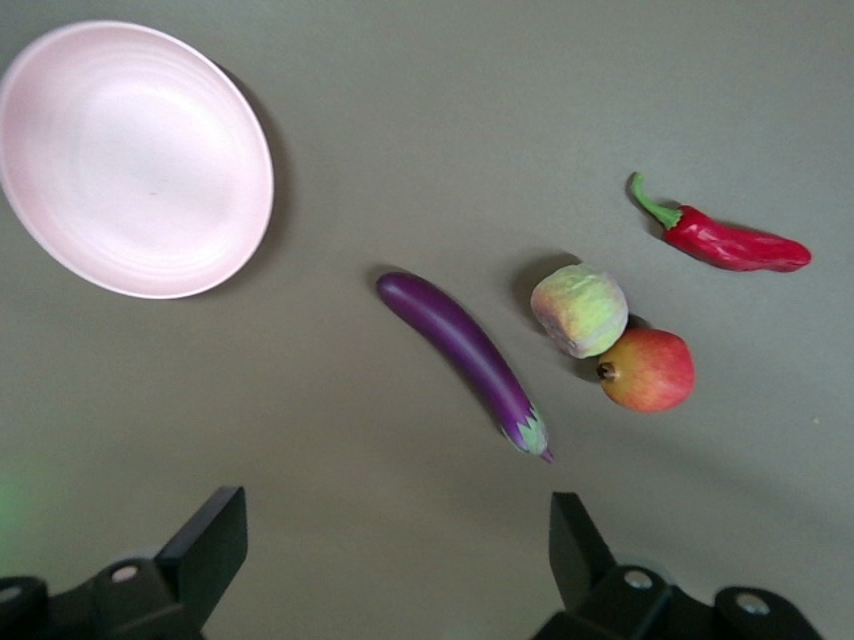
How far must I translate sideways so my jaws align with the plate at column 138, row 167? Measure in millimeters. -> 215 to the left
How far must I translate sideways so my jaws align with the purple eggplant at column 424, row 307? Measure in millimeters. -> 5 to the right
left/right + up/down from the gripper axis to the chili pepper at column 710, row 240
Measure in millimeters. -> 237 to the right / 109 up
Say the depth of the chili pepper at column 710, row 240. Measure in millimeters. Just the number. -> 418
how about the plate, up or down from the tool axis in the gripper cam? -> up
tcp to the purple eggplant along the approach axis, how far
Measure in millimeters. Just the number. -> 259
